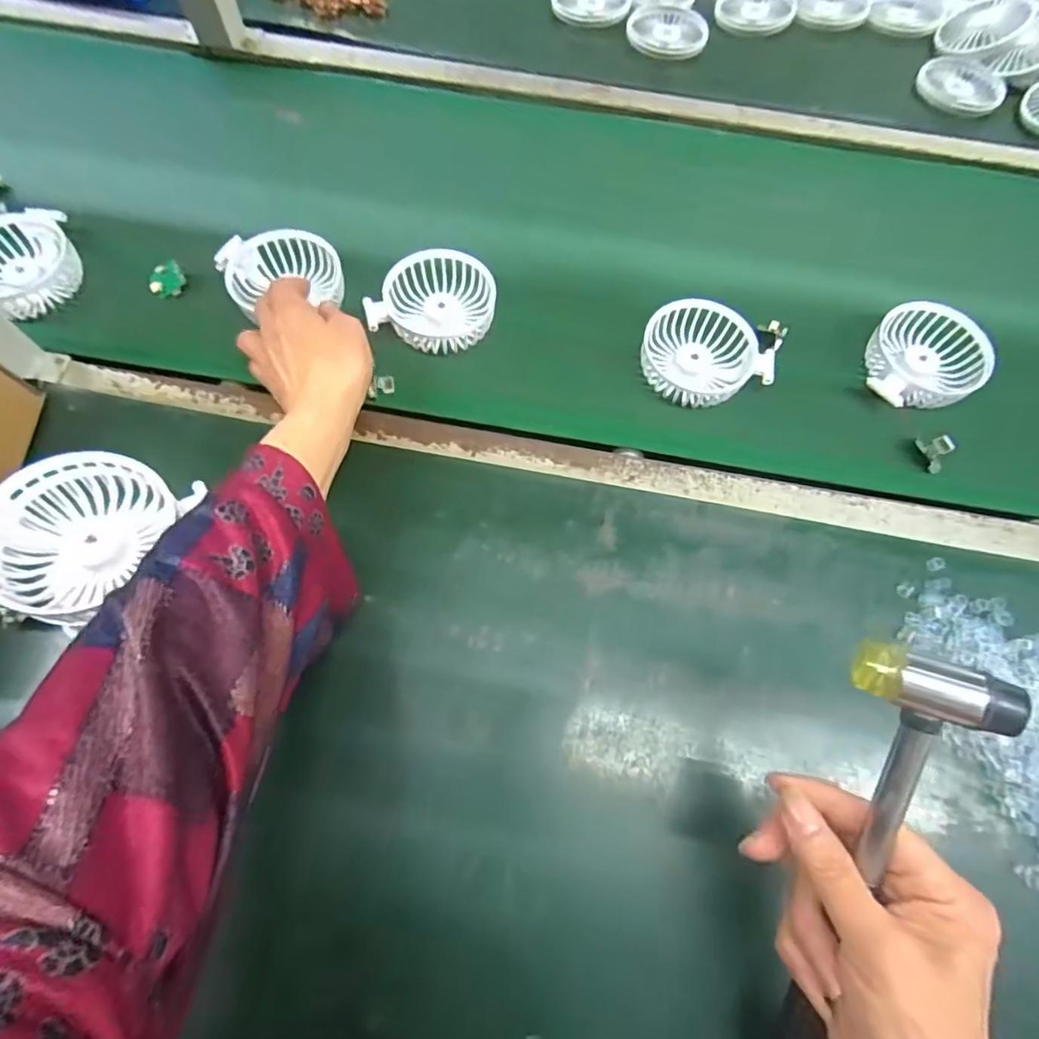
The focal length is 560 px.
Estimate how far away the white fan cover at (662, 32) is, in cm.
61.1
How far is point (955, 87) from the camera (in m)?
0.594
